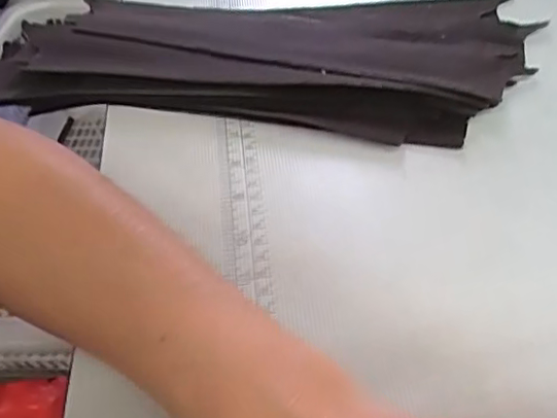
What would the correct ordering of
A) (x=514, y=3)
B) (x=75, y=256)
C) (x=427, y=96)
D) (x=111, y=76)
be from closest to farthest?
1. (x=75, y=256)
2. (x=427, y=96)
3. (x=111, y=76)
4. (x=514, y=3)

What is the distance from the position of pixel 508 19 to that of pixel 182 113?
24.2 centimetres

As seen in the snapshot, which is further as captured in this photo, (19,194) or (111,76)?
(111,76)

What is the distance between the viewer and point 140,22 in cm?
40.9

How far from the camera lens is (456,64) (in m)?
0.369

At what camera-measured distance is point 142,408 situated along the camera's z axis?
0.808 feet

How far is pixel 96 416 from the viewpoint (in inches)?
9.63

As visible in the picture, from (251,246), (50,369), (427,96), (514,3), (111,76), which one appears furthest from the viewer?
(50,369)

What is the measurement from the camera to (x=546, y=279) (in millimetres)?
268

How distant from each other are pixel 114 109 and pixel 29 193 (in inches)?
5.43

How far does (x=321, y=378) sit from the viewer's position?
0.200 metres

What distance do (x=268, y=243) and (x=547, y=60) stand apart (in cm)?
22.8

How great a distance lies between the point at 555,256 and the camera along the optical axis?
10.87 inches

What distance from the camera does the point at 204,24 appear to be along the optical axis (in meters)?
0.427

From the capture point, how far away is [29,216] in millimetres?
241

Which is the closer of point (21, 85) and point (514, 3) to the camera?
point (21, 85)

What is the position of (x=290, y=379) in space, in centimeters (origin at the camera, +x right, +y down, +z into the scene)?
(0.4, 5.6, 19.9)

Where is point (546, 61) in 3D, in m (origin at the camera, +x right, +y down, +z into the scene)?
(0.173, -0.095, 0.380)

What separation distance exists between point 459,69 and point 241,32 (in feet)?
0.470

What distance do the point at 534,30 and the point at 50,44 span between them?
0.324 m

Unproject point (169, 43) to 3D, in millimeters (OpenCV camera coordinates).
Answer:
(-70, -106, 393)

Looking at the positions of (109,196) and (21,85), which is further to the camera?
(21,85)

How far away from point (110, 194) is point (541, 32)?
310 millimetres
